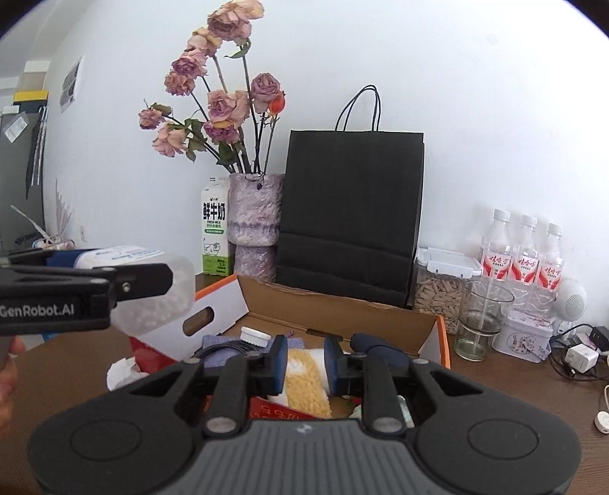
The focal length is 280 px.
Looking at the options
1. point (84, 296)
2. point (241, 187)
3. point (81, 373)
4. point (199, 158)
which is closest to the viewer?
point (84, 296)

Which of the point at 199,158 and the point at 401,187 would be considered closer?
the point at 401,187

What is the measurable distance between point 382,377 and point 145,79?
1.21 m

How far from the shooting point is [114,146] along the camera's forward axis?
915mm

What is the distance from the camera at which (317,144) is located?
0.48 metres

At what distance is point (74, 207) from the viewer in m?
1.22

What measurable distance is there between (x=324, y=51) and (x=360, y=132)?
0.914ft

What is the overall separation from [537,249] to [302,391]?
49.2 centimetres

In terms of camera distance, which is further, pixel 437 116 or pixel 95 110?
pixel 95 110

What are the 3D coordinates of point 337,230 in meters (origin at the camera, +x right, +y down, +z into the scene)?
(0.055, -0.079, 0.497)

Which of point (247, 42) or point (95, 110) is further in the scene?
point (95, 110)

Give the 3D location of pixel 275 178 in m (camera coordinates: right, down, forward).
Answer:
(-0.060, -0.192, 0.541)

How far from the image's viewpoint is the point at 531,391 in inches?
11.29

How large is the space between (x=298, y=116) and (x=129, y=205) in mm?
777

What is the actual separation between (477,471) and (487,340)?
40.9cm

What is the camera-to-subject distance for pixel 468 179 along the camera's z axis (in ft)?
1.52

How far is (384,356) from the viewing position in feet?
0.95

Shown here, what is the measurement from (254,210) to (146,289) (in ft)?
1.42

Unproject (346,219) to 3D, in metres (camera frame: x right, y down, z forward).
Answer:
(0.071, -0.096, 0.484)

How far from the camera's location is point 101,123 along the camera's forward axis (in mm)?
943

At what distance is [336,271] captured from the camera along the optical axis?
51.6cm

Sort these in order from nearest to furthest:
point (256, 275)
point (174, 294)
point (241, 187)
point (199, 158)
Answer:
point (174, 294), point (241, 187), point (256, 275), point (199, 158)

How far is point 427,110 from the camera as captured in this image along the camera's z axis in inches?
18.00
